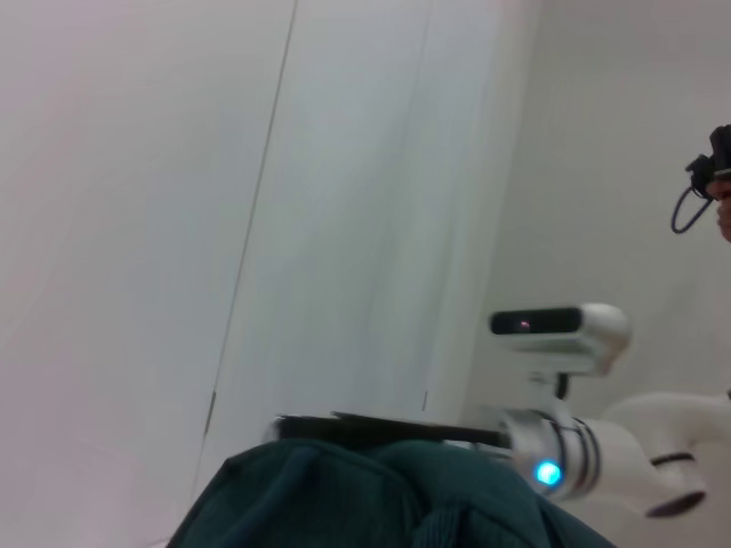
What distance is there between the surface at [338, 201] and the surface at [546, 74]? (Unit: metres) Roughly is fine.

A straight line from the surface at [338, 201] to the surface at [546, 74] would be 1.04 m long.

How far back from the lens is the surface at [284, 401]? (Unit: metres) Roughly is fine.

The camera sees the surface at [284, 401] at a depth of 0.83 m.

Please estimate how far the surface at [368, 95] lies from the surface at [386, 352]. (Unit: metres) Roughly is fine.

The surface at [386, 352] lies at a distance from the surface at [368, 95] of about 0.41 m.

